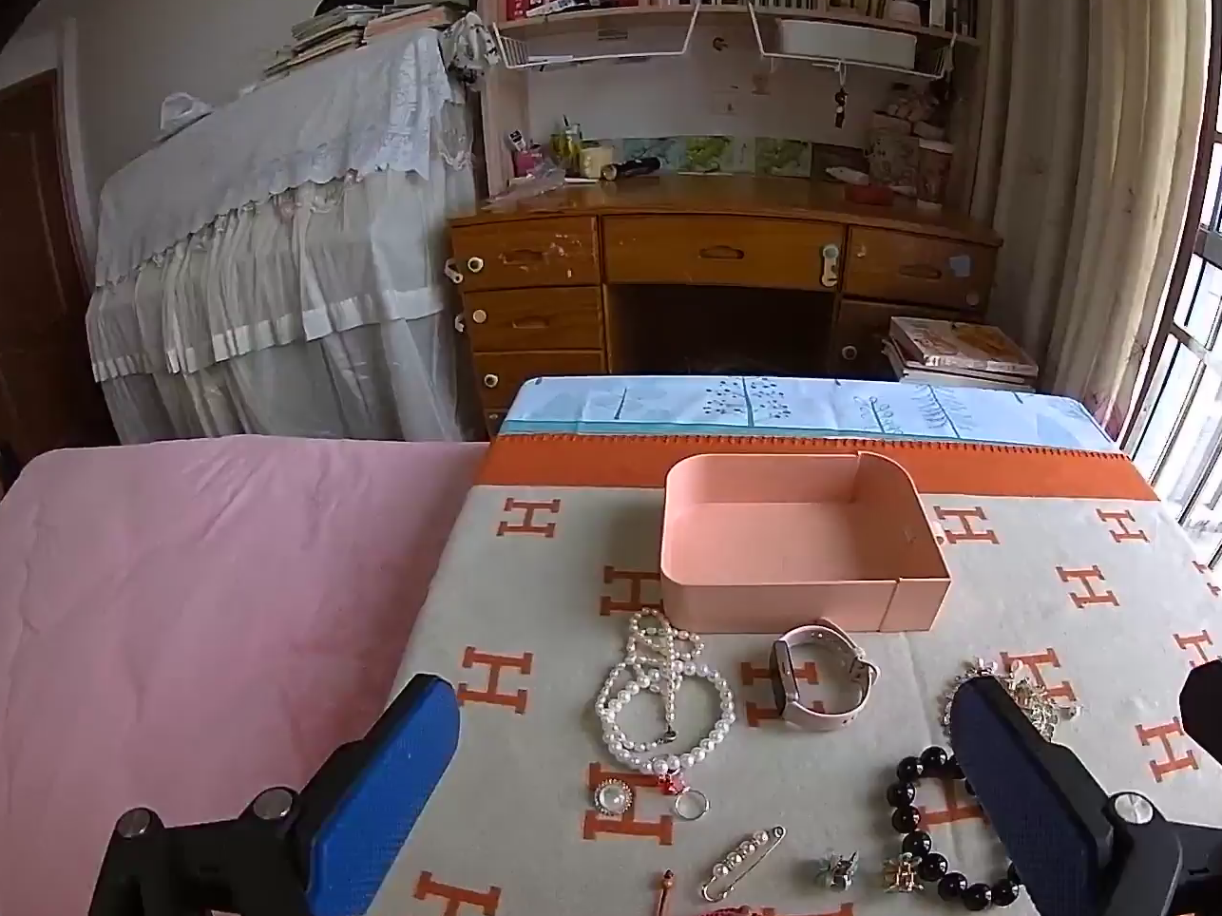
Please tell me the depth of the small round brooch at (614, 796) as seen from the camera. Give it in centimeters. ~27.9 centimeters
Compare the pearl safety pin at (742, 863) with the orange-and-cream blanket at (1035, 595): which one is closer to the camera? The pearl safety pin
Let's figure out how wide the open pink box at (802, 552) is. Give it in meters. ~0.192 meters
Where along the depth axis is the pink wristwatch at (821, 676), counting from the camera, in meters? ~0.337 meters
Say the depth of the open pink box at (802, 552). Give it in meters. ~0.414 meters
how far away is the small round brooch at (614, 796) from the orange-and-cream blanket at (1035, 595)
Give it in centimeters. ~32.3 centimeters
